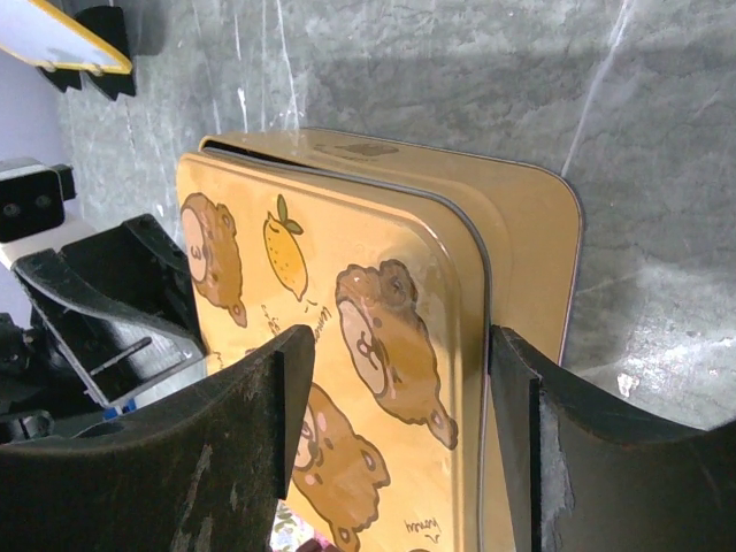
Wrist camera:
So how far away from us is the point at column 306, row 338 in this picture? 0.155 metres
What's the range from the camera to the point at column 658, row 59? 0.138 metres
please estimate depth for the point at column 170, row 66 0.393 metres
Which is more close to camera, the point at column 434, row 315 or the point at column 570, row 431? the point at column 570, row 431
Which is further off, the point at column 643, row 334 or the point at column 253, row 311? the point at column 253, row 311
